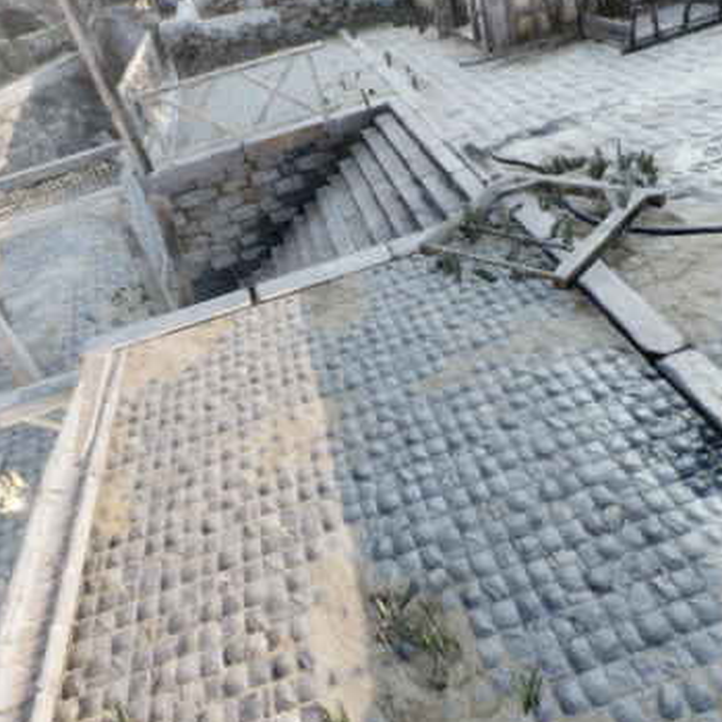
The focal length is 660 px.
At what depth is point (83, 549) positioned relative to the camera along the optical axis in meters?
4.45

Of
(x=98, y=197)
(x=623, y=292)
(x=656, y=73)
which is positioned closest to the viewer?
(x=623, y=292)

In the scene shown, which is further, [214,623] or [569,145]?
[569,145]

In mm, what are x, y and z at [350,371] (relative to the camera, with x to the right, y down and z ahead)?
(-74, 47, 5175)

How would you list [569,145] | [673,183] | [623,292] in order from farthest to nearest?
[569,145], [673,183], [623,292]

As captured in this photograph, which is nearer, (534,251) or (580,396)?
(580,396)

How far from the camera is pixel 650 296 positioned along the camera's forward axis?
4.87 meters

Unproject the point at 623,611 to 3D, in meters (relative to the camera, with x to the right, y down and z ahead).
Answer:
(1.25, 1.15, 3.29)

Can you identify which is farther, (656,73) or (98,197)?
(98,197)

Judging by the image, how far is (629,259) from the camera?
528 centimetres

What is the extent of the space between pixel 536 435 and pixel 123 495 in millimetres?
2839

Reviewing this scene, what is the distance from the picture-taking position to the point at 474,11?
414 inches

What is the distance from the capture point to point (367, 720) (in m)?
3.25

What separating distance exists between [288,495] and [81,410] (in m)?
2.28

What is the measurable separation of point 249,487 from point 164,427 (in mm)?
1101

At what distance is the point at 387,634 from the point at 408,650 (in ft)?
0.46

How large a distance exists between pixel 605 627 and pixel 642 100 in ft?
21.7

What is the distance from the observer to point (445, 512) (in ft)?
13.0

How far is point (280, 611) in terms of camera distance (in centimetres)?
379

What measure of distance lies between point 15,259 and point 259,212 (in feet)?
33.5

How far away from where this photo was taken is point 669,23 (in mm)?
9191

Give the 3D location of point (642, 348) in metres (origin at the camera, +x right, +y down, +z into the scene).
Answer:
(1.90, -0.11, 4.43)

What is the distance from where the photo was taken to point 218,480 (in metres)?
4.66
